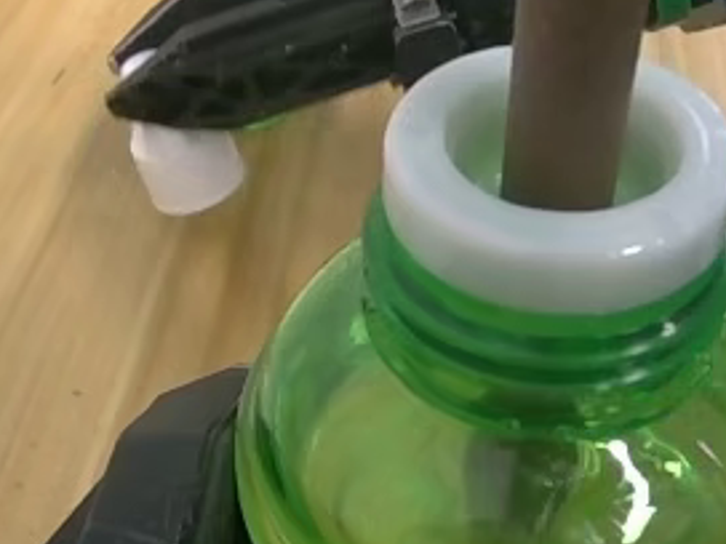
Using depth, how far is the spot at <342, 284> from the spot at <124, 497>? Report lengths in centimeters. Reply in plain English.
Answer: The distance is about 2.2 cm.
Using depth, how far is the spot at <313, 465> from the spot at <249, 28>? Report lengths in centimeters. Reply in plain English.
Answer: The distance is about 20.2 cm.
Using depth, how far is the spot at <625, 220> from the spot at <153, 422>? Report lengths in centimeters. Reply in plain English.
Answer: The distance is about 3.8 cm.
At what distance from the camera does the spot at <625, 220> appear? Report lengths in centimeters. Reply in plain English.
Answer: Close to 6.0 cm.
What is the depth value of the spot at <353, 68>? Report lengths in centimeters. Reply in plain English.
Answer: The depth is 26.0 cm.
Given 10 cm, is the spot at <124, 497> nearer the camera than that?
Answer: Yes.
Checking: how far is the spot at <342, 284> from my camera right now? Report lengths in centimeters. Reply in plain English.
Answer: That's 7.8 cm.
